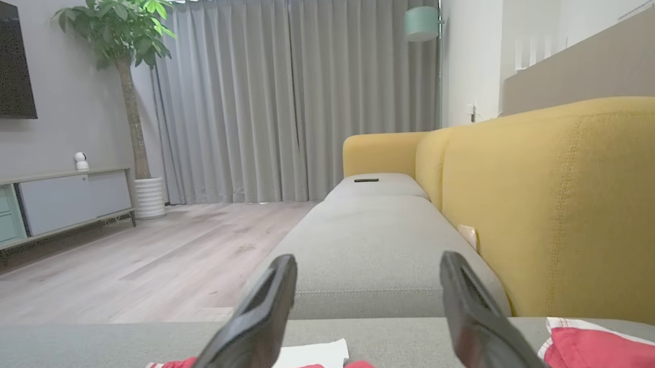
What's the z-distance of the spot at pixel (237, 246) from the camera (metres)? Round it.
2.3

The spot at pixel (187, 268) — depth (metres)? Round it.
1.9

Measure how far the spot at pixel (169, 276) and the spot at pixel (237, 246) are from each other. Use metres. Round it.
0.5

